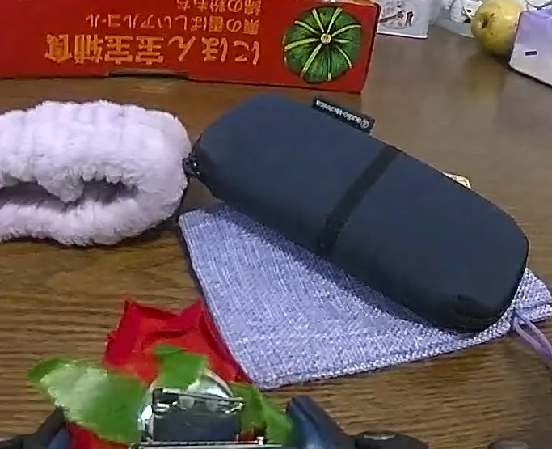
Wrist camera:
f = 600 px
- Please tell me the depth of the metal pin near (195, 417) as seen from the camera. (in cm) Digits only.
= 12.3
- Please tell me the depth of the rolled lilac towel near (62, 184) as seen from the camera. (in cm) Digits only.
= 21.4
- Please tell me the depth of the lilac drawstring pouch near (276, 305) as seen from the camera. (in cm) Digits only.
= 21.5
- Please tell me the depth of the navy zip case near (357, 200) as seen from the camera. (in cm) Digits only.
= 22.3
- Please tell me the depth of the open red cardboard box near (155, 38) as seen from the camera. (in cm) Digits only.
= 40.2
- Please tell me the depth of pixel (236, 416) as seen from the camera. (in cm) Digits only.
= 12.6
